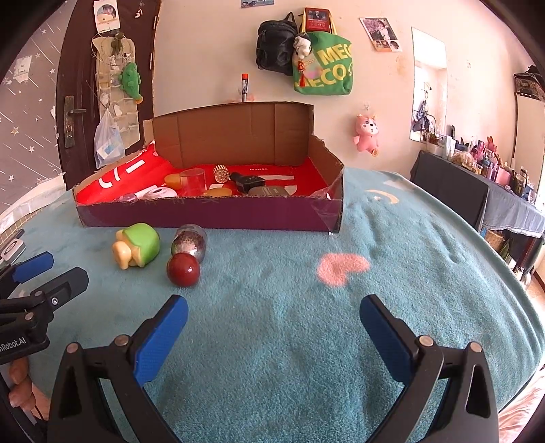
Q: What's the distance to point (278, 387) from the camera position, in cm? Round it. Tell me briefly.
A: In this image, the depth of point (278, 387) is roughly 9 cm.
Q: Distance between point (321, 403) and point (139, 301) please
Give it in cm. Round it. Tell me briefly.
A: From point (321, 403) to point (139, 301) it is 14 cm.
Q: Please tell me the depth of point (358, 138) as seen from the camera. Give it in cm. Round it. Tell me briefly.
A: Along the camera's viewing axis, point (358, 138) is 105 cm out.
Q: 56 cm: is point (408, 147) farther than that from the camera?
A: Yes
